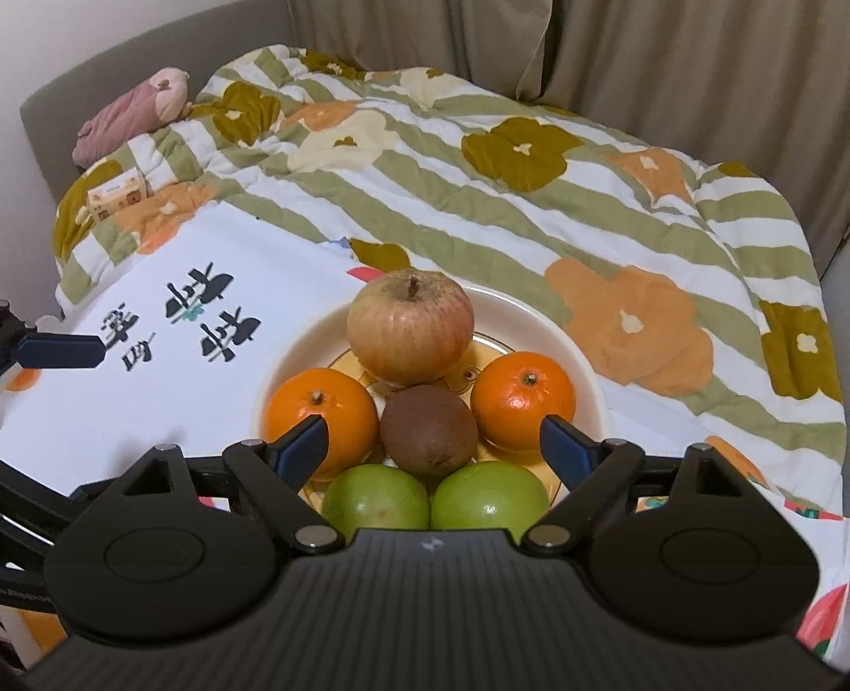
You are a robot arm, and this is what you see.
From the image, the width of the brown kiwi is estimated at 4.6 centimetres.
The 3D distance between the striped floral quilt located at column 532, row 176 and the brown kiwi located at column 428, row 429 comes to 66.7 centimetres.
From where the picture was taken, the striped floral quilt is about 71.8 centimetres away.
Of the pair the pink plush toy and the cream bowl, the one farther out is the pink plush toy.
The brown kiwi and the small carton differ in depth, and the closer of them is the brown kiwi.
